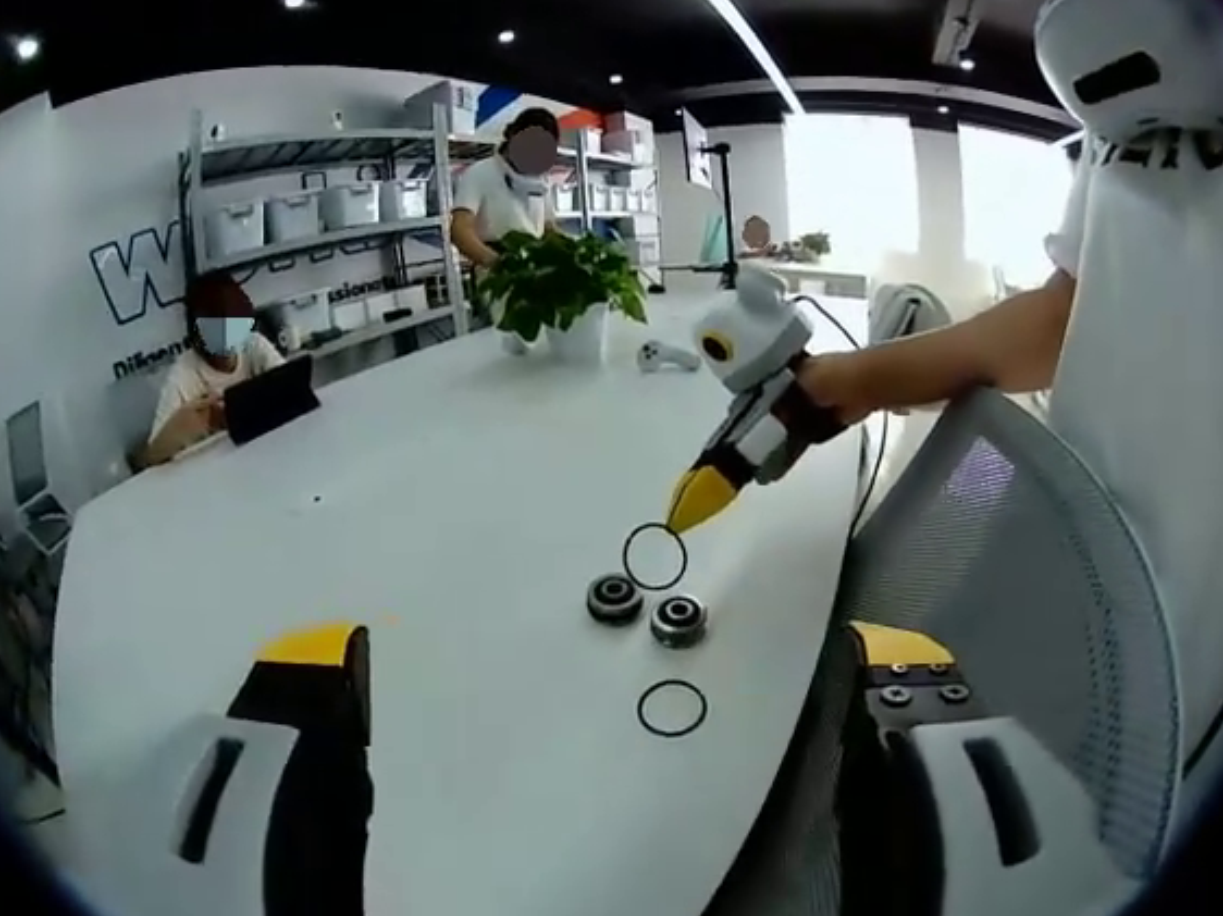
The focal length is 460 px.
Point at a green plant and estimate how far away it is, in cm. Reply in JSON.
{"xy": [551, 279], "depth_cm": 90.5}
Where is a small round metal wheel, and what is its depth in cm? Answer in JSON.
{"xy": [677, 621], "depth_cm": 30.1}
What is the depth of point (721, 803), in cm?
18.4
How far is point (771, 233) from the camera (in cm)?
511.8
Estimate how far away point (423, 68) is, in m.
2.48
